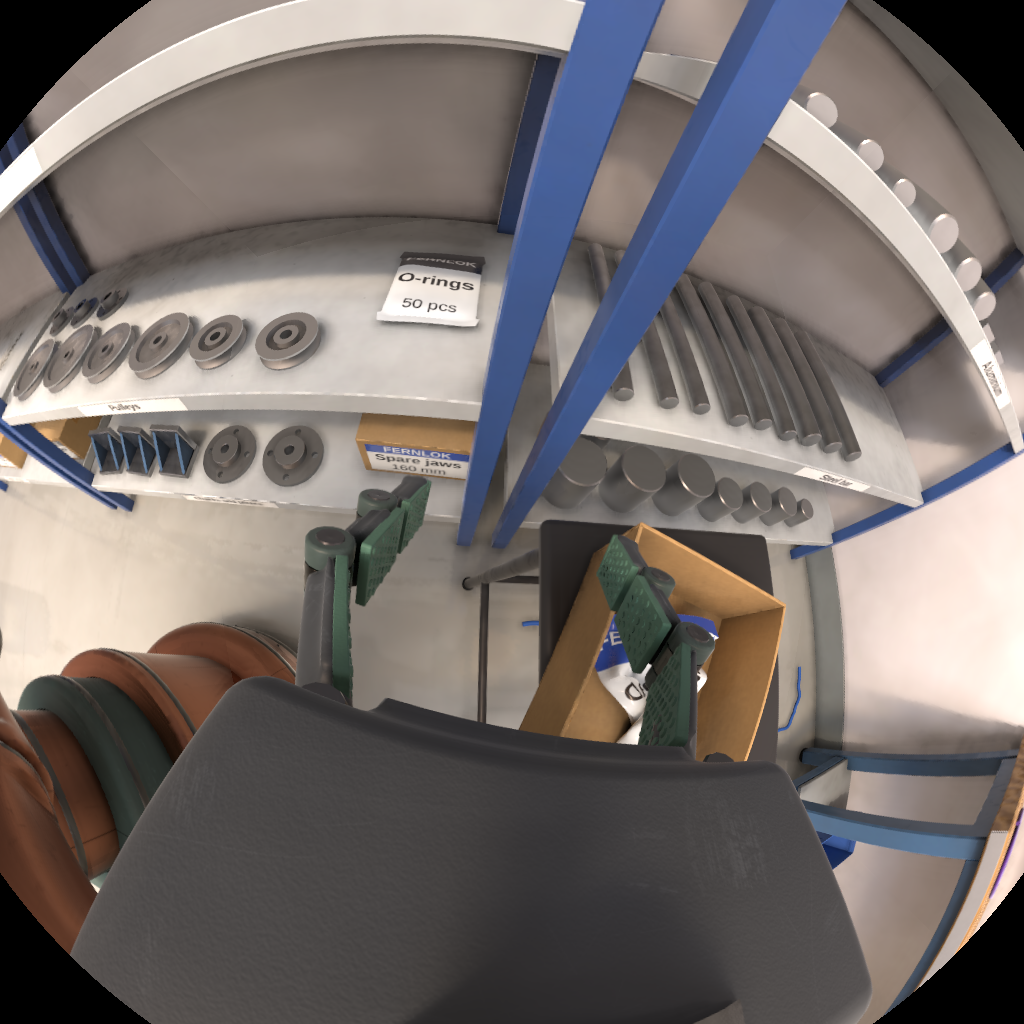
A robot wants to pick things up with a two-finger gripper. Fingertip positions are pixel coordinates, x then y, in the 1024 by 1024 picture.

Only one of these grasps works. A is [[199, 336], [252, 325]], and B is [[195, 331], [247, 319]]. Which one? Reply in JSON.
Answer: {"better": "A", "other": "slips"}

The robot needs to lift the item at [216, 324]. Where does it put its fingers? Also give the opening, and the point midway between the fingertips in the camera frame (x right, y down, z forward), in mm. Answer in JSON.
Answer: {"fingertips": [[192, 364], [248, 325]], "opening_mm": 90, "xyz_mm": [-373, -214, 346]}

